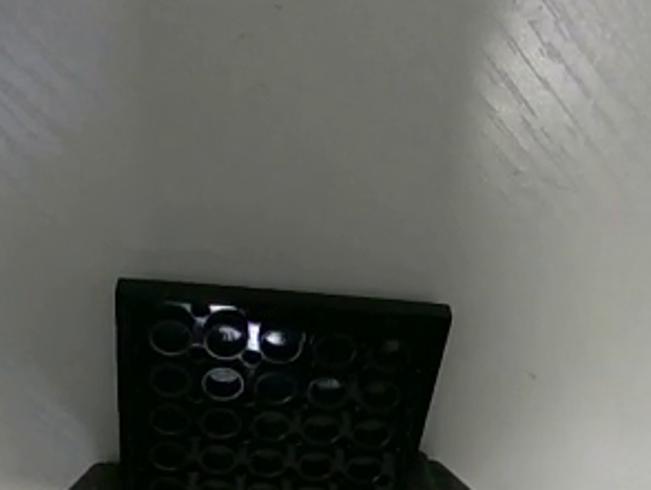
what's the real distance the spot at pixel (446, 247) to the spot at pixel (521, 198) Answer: ~12 millimetres
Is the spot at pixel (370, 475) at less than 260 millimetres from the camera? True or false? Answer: true
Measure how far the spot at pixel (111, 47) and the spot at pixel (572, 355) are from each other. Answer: Best guess: 79 millimetres.
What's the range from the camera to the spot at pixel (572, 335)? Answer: 130 millimetres.
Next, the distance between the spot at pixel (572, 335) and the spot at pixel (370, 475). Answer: Roughly 39 millimetres.
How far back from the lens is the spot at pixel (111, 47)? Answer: Close to 105 millimetres.
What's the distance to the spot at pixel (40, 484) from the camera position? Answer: That's 142 millimetres.
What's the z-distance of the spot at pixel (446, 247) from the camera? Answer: 121 millimetres from the camera.
